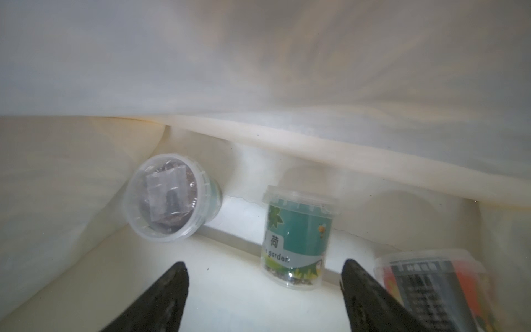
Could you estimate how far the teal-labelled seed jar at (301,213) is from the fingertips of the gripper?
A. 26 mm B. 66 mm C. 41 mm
B
